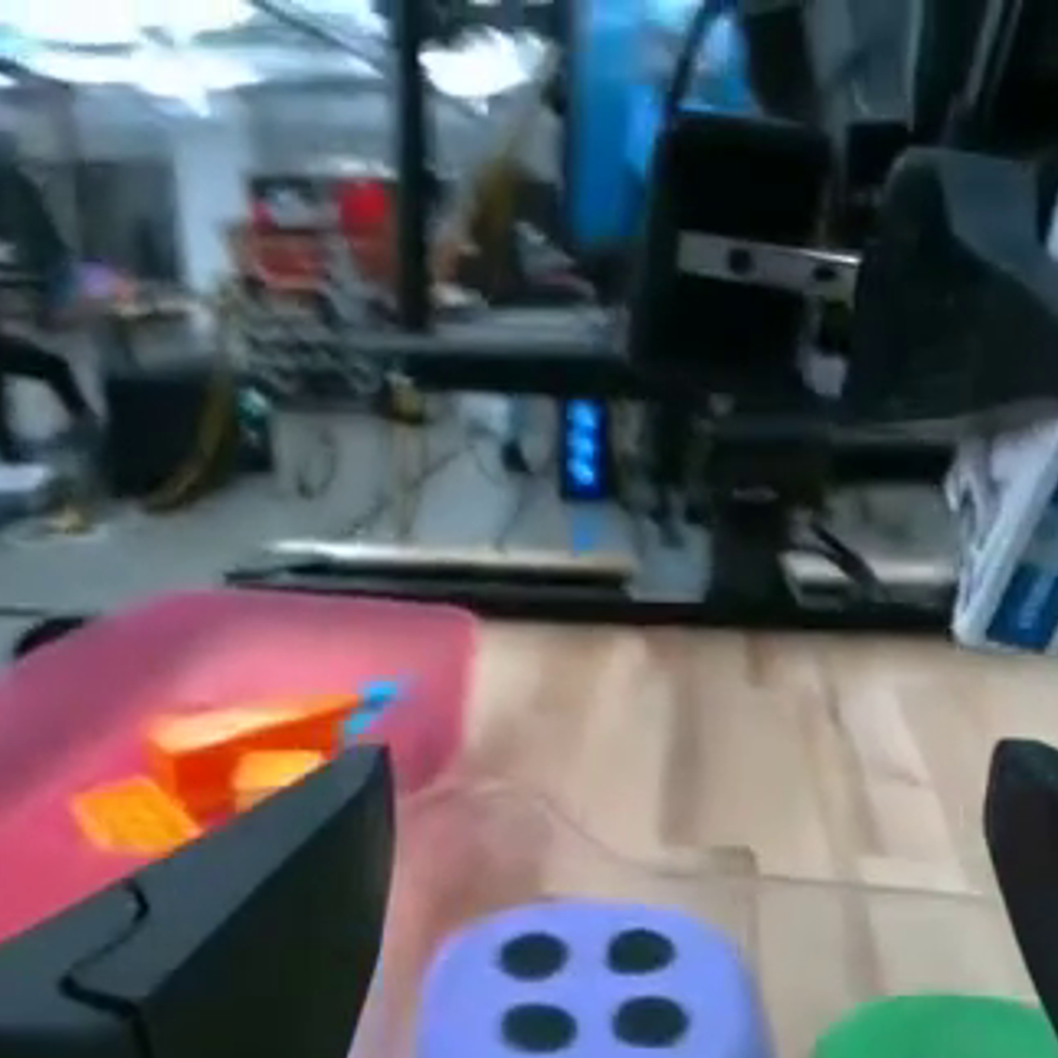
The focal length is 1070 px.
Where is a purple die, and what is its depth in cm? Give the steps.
Position in the image: (587, 1023)
Endpoints: (417, 1039), (768, 1039)
Apparent size = 768 - 417 = 351 px
Physical size ≈ 7.9 cm
Depth = focal length × physical size / apparent size = 1070 × 7.9 / 351 = 24.1 cm
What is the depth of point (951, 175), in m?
0.216
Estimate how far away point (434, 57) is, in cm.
123.2
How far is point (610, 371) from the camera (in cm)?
123.6
